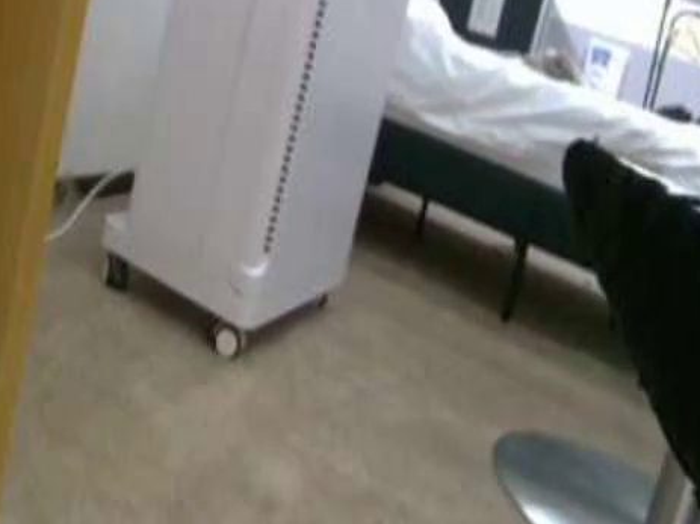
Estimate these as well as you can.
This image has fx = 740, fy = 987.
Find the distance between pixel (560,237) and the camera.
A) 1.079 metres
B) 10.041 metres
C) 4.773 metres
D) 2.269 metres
D) 2.269 metres
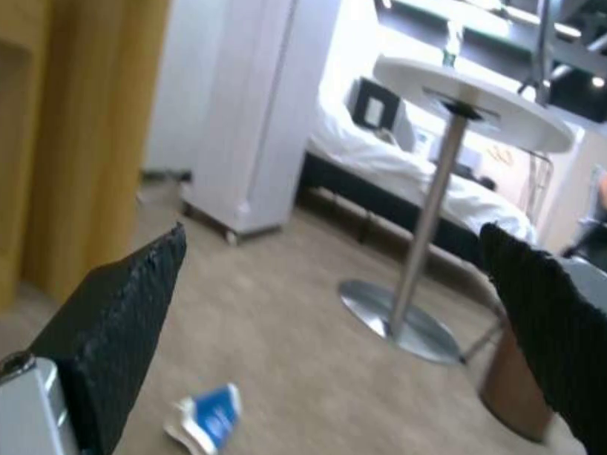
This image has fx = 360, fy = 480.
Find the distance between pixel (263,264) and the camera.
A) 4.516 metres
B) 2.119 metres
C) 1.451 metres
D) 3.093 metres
C) 1.451 metres
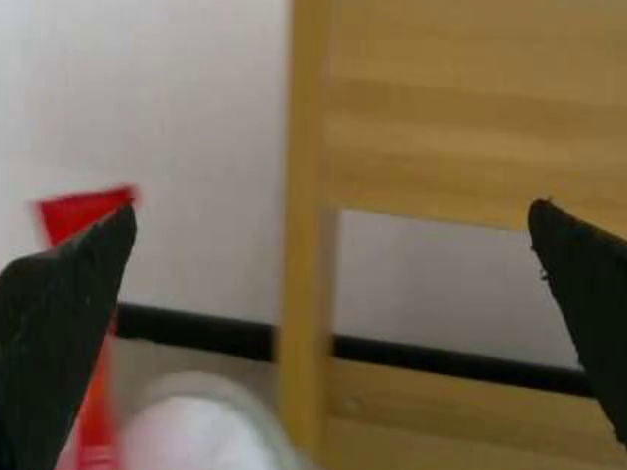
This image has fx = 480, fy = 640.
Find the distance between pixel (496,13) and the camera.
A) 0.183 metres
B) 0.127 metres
A) 0.183 metres
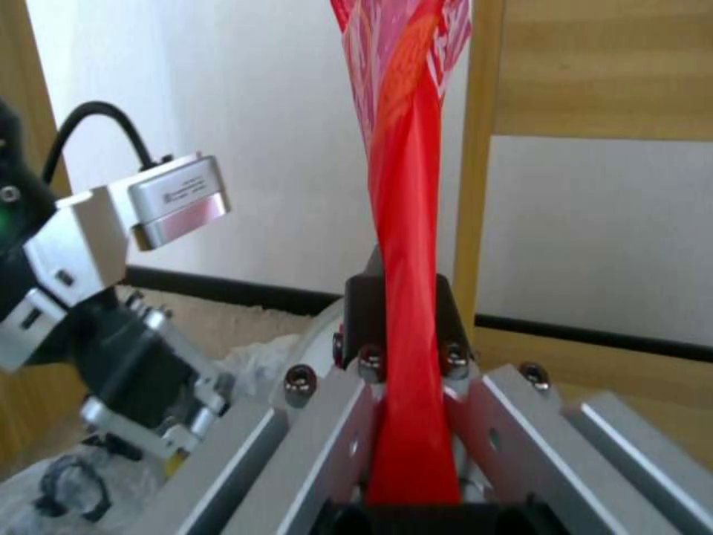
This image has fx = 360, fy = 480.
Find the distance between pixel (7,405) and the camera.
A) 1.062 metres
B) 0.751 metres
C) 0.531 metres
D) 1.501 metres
C) 0.531 metres
